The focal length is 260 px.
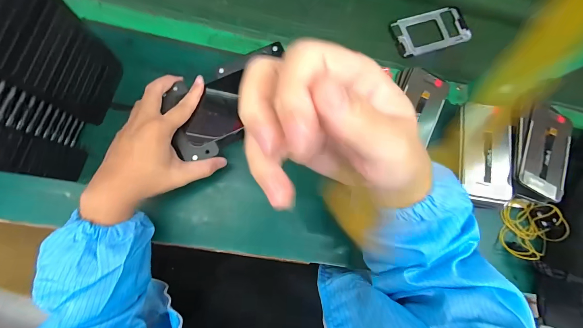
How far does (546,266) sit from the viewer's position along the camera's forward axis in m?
0.406

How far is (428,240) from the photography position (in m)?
0.244

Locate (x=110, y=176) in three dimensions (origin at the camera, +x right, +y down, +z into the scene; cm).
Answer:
(-20.4, 1.4, 29.6)

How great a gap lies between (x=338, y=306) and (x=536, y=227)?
38.7cm

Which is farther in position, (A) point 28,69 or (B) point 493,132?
(B) point 493,132

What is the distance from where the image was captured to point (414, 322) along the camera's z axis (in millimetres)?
249

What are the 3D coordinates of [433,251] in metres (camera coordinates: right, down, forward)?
(0.133, 0.082, 0.246)

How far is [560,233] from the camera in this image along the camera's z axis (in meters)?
0.427

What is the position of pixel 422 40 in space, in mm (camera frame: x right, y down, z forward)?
(248, -235, 497)

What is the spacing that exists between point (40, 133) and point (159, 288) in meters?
0.259

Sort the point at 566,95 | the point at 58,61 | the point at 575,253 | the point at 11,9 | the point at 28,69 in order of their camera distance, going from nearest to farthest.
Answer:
the point at 11,9 → the point at 28,69 → the point at 58,61 → the point at 575,253 → the point at 566,95

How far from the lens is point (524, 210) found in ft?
1.493

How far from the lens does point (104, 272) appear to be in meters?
0.262

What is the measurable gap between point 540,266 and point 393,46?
433 mm

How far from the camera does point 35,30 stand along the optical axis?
25.3 cm

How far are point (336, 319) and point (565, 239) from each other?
1.369 ft

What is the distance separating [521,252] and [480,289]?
8.75 inches

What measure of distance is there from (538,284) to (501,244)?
2.99 inches

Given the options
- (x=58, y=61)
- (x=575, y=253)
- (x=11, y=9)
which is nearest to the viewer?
(x=11, y=9)

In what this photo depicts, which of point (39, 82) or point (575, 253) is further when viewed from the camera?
point (575, 253)

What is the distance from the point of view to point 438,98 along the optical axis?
0.452m

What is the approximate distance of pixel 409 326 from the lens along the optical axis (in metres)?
0.248

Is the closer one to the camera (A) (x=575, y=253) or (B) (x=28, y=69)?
(B) (x=28, y=69)
